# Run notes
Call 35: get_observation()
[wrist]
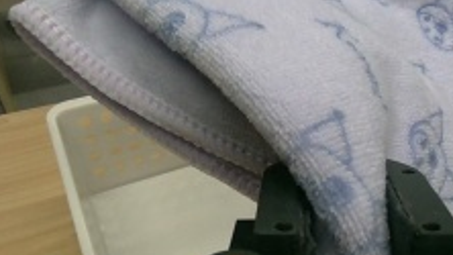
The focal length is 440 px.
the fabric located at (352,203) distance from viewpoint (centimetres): 8
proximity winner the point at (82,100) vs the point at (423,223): point at (423,223)
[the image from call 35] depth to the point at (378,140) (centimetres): 9
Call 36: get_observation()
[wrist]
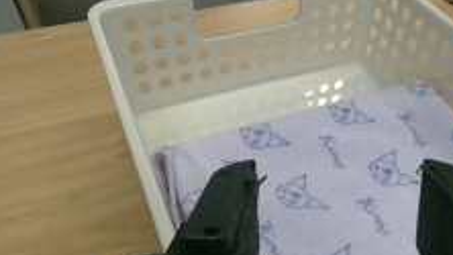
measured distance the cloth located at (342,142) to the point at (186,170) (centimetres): 10
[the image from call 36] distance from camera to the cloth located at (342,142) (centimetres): 27
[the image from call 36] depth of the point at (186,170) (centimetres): 25
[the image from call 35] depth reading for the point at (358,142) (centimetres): 9
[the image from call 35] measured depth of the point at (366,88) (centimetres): 10
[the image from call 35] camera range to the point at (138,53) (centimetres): 10
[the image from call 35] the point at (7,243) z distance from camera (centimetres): 34
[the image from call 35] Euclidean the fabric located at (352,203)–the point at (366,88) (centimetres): 3
